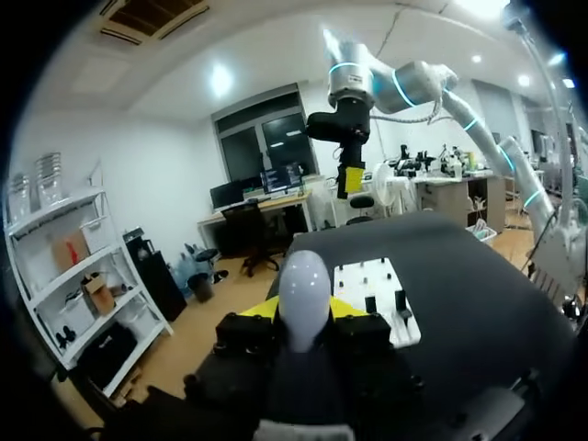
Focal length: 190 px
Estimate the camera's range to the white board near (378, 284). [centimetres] approximately 41 cm
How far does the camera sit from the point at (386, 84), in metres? approximately 0.30 m
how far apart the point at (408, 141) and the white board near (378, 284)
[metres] approximately 2.92 m
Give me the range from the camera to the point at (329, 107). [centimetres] approximately 264 cm
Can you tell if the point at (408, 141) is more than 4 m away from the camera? no
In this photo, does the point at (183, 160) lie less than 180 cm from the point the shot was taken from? no
